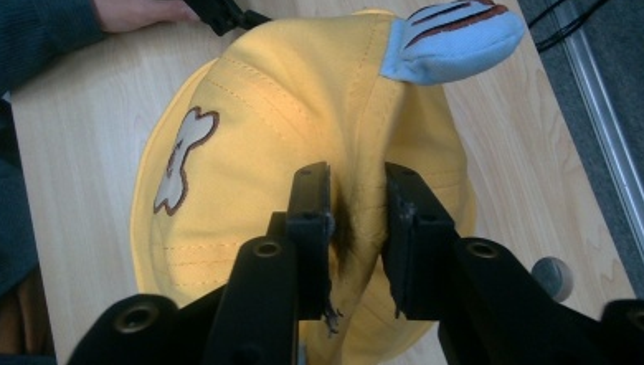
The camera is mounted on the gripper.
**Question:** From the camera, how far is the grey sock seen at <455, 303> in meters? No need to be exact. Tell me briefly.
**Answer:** I can't spot any grey sock.

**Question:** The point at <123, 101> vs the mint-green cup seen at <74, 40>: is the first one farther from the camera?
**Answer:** I can't tell, because I don't see any mint-green cup.

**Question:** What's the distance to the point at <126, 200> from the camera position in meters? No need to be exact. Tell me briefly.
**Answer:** Looks like 0.37 metres.

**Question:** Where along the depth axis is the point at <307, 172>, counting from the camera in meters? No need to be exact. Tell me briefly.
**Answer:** Roughly 0.10 metres.

